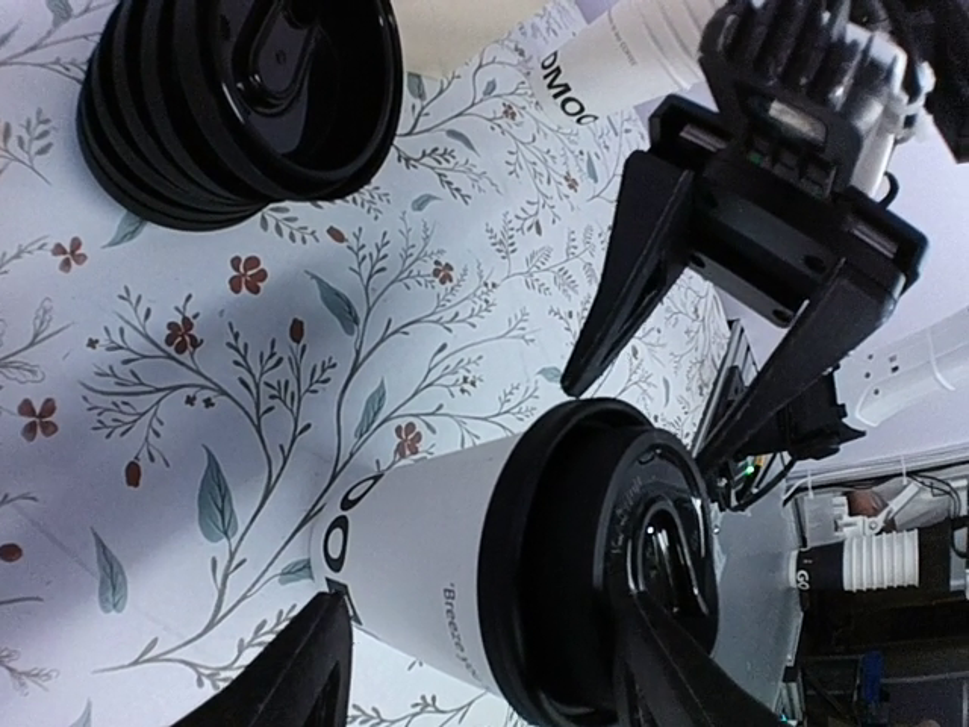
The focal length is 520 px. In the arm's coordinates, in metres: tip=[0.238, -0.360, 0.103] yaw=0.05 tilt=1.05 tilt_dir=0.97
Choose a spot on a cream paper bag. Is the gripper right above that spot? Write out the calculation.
Cream paper bag: pixel (442, 31)
Going straight down, the gripper lands at: (481, 617)
Error right in the image: about 0.035 m, ignoring height (the point only appears left of the landing spot because of the viewpoint)
Error up in the image: about 0.261 m
Image right, in the arm's axes = (cos(yaw), sin(yaw)) = (cos(0.05), sin(0.05)) = (0.999, 0.050)
Image up, in the arm's axes = (-sin(yaw), cos(yaw)) = (-0.050, 0.999)
Move = error right * image right + error up * image up = 0.035 * (0.999, 0.050) + 0.261 * (-0.050, 0.999) = (0.022, 0.262) m
New position = tip + move = (0.238, -0.360) + (0.022, 0.262) = (0.260, -0.098) m
Distance to move = sqrt(0.022^2 + 0.262^2) = 0.263 m
Lined up (within 0.02 m)? 0.263 >= 0.02, so no
